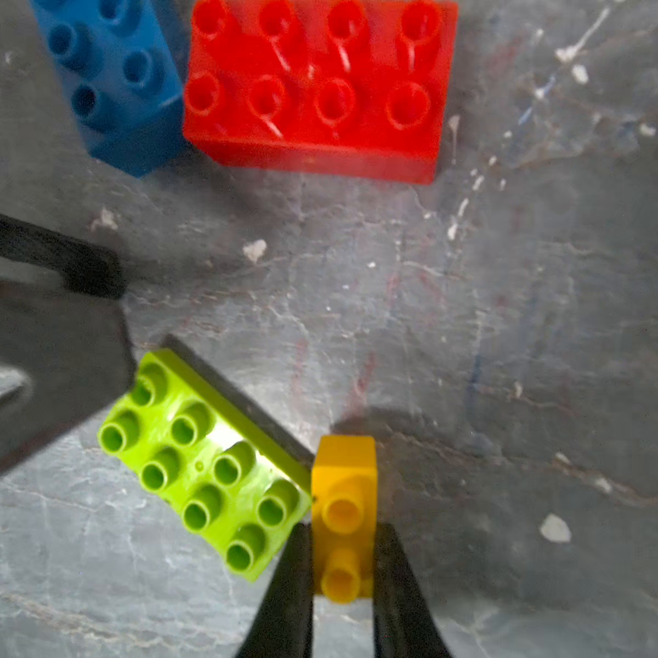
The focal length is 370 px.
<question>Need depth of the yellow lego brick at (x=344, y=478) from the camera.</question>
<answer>roughly 85 millimetres</answer>
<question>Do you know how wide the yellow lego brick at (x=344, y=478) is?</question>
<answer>roughly 15 millimetres</answer>
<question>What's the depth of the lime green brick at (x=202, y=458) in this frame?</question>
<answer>roughly 105 millimetres</answer>
